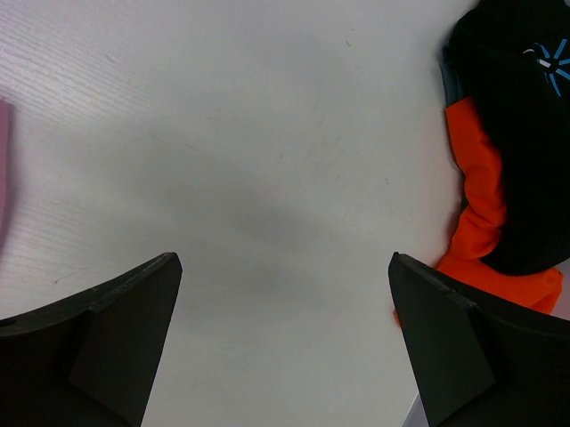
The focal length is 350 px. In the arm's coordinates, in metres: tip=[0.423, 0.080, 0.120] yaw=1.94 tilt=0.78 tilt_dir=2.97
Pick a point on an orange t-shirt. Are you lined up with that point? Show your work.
Orange t-shirt: at (480, 200)
Where the gripper would land if it went straight down: (211, 211)
Gap right in the picture ~ 0.245 m
Gap up in the picture ~ -0.008 m (measured parallel to the ground, though from here the point appears above the landing spot)
Picture right, in the arm's axes = (cos(yaw), sin(yaw)) = (cos(1.94), sin(1.94)) = (-0.361, 0.933)
Picture up, in the arm's axes = (-sin(yaw), cos(yaw)) = (-0.933, -0.361)
Move = gap right * picture right + gap up * picture up = 0.245 * (-0.361, 0.933) + (-0.008) * (-0.933, -0.361) = (-0.081, 0.231) m
Goal = tip + move = (0.423, 0.080) + (-0.081, 0.231) = (0.342, 0.311) m
Distance to move = sqrt((-0.081)**2 + 0.231**2) = 0.245 m
Lined up (within 0.02 m)? 0.245 >= 0.02, so no
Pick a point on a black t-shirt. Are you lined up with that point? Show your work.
Black t-shirt: at (517, 124)
Where the gripper would land if it went straight down: (211, 211)
Gap right in the picture ~ 0.234 m
Gap up in the picture ~ 0.061 m
Picture right, in the arm's axes = (cos(yaw), sin(yaw)) = (cos(1.94), sin(1.94)) = (-0.361, 0.933)
Picture up, in the arm's axes = (-sin(yaw), cos(yaw)) = (-0.933, -0.361)
Move = gap right * picture right + gap up * picture up = 0.234 * (-0.361, 0.933) + 0.061 * (-0.933, -0.361) = (-0.141, 0.196) m
Goal = tip + move = (0.423, 0.080) + (-0.141, 0.196) = (0.282, 0.276) m
Distance to move = sqrt((-0.141)**2 + 0.196**2) = 0.241 m
Lined up (within 0.02 m)? 0.241 >= 0.02, so no
